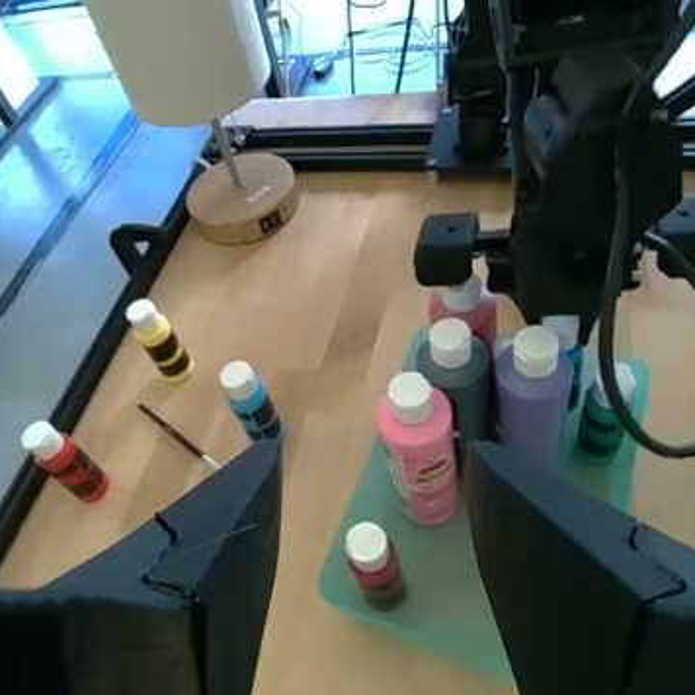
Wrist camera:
Reading the photo right to left like a line of Arabic text, do you come to the purple bottle at (531, 364) after or before the photo's centre?
1) before 2) after
1) before
To keep a tool well away from the pink bottle at (414, 410), on which side of the purple bottle at (531, 364) should it wait, left or right in the image?
1) left 2) right
2) right
Suppose the picture were reflected as in a mirror. Where would the pink bottle at (414, 410) sit relative to the gripper, right or left?
1) left 2) right
1) left
